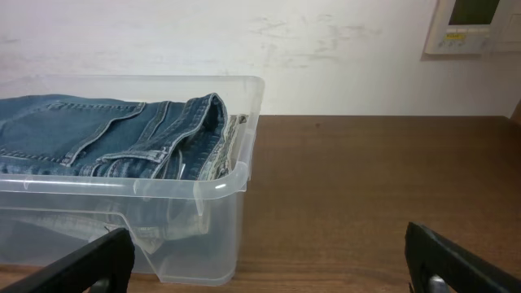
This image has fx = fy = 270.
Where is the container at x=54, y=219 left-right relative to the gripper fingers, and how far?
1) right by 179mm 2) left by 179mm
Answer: 2
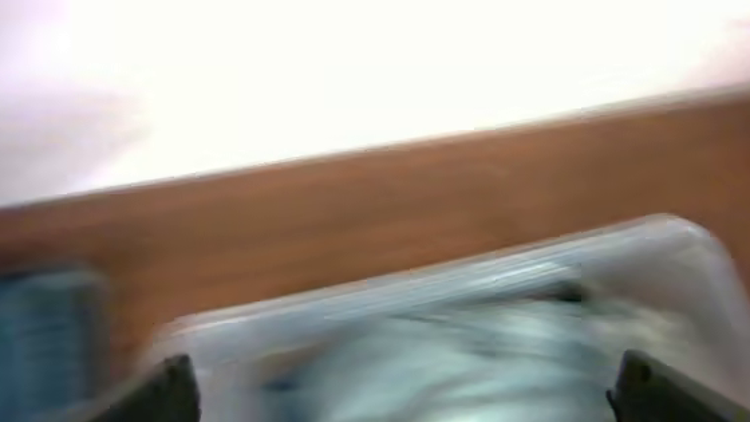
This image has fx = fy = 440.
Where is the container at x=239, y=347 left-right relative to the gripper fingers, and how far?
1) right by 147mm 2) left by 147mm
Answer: 2
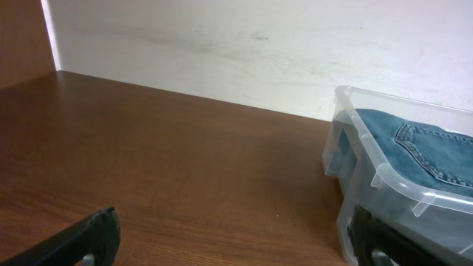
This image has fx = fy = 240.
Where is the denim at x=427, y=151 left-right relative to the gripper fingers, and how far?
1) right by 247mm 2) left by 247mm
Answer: 1
